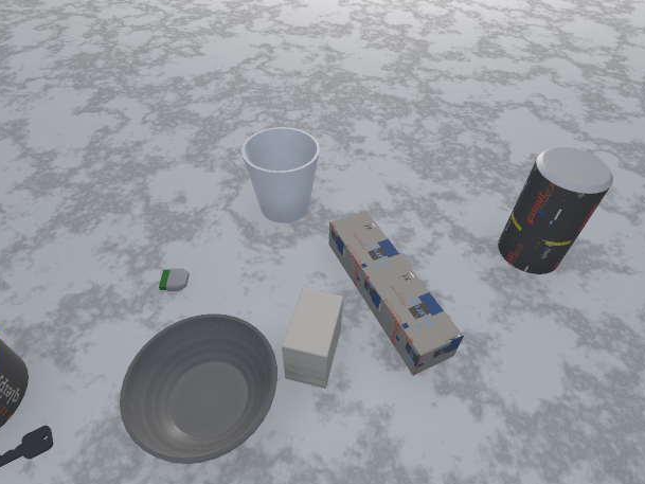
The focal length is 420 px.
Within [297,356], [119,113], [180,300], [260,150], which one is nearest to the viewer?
[297,356]

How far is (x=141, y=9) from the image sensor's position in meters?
0.96

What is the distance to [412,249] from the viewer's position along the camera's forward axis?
471mm

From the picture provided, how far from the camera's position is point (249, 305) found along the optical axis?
418mm

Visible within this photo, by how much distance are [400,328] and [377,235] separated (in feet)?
0.36

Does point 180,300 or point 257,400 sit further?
point 180,300

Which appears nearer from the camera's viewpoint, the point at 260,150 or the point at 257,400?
the point at 257,400

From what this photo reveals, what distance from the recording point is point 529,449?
1.082 feet

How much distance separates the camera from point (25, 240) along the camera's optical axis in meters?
0.47

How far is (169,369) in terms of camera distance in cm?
36.0

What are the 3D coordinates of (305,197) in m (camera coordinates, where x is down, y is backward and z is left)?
(-0.050, -0.477, 0.019)

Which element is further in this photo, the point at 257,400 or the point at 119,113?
the point at 119,113

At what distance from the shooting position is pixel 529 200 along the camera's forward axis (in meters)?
0.40

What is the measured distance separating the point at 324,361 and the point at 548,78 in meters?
0.71

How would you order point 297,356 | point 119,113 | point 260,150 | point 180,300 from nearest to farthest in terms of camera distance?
1. point 297,356
2. point 180,300
3. point 260,150
4. point 119,113

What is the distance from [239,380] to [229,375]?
0.01 meters

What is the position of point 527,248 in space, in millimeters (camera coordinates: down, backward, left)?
(6, -424, -209)

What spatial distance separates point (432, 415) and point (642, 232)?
35.9 cm

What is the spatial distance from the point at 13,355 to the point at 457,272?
1.358ft

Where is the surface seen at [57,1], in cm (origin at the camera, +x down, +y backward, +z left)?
(-56.1, -98.4, 61.7)

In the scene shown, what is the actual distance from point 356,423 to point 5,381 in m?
0.27

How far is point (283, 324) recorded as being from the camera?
0.40 metres

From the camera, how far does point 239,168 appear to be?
56.6 cm
